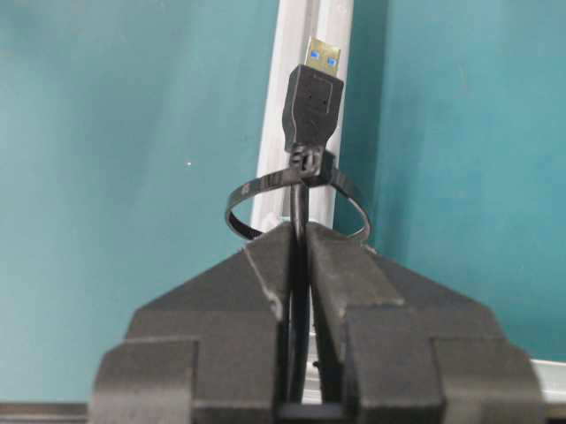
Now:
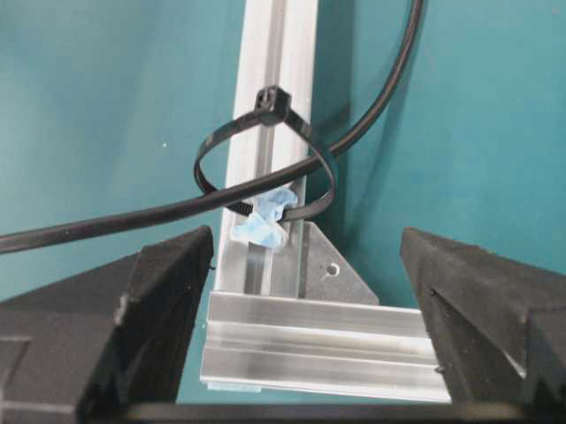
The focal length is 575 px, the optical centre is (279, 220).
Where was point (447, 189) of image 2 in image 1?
[476, 216]
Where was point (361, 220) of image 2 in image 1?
[387, 246]
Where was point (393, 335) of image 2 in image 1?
hidden
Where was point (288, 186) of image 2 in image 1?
moved
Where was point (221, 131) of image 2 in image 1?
[257, 180]
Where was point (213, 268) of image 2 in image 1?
hidden
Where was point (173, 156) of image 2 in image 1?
[200, 176]
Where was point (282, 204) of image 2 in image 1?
hidden
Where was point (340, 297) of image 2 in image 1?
hidden
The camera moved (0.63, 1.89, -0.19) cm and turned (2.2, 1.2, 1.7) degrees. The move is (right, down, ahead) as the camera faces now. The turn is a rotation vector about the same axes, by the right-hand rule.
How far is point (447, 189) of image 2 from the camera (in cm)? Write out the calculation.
In image 1: (476, 216)
Lens distortion: small
Without the rotation = (476, 216) rotated by (-2.2, -1.2, -1.7) degrees = (463, 232)
Shift in y = 232 - 189 = 43 px
Pixels from centre = 232 - 220 = 12 px
Depth = (focal length * move down - pixels from centre * move ahead) / shift = (575 * 1.89 - 12 * (-0.19)) / 43 = (1086.75 - (-2.28)) / 43 = 1089.03 / 43 = 25.3 cm
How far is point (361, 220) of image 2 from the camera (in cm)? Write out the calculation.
In image 1: (387, 246)
Lens distortion: small
Without the rotation = (387, 246) rotated by (-2.2, -1.2, -1.7) degrees = (376, 265)
Shift in y = 265 - 220 = 45 px
Pixels from centre = 265 - 220 = 45 px
Depth = (focal length * move down - pixels from centre * move ahead) / shift = (575 * 1.89 - 45 * (-0.19)) / 45 = (1086.75 - (-8.55)) / 45 = 1095.3 / 45 = 24.3 cm
